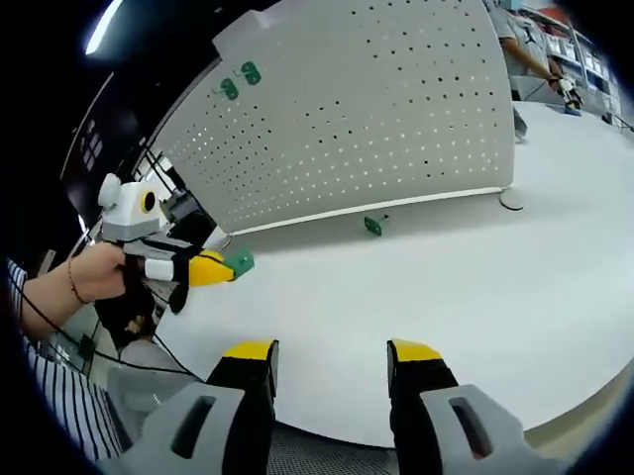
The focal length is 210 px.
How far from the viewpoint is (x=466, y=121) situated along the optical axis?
21.9 centimetres

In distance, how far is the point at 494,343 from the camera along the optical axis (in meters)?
0.15

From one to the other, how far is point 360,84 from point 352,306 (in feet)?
1.00

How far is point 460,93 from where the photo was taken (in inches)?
7.54

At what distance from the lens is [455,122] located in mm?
227

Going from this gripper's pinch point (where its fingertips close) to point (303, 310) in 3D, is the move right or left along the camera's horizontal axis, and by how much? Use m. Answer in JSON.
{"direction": "left", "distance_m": 0.049}

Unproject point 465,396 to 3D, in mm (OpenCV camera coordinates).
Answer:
(44, 50, 43)

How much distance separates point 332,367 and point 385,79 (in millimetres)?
374

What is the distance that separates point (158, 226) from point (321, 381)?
278 millimetres

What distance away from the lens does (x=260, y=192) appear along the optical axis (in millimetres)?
422

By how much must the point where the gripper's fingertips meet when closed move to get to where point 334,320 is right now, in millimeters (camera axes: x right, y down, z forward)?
(-5, 45, 131)

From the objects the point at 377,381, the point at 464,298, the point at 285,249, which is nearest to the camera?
the point at 377,381

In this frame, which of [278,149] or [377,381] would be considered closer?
[377,381]

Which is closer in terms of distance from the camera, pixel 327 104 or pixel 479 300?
pixel 479 300

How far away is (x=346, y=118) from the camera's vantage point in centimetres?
27.2

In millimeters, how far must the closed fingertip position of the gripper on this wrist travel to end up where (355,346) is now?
116

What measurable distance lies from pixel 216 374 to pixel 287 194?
0.38 metres

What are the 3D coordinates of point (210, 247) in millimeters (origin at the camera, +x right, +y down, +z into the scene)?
(-377, 16, 588)

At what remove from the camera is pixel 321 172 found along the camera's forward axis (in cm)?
35.7

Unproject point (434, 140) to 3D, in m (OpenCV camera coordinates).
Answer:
(0.158, -0.155, 0.260)

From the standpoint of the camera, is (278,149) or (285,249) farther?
(285,249)

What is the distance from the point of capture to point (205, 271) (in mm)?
180

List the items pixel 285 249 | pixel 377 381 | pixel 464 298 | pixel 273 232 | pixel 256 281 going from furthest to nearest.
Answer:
1. pixel 273 232
2. pixel 285 249
3. pixel 256 281
4. pixel 464 298
5. pixel 377 381

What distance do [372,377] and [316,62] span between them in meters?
0.40

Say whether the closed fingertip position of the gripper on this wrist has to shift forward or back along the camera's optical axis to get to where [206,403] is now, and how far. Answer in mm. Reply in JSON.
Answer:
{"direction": "back", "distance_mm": 83}

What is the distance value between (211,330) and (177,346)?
0.424 ft

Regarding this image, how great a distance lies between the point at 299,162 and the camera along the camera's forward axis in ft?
1.15
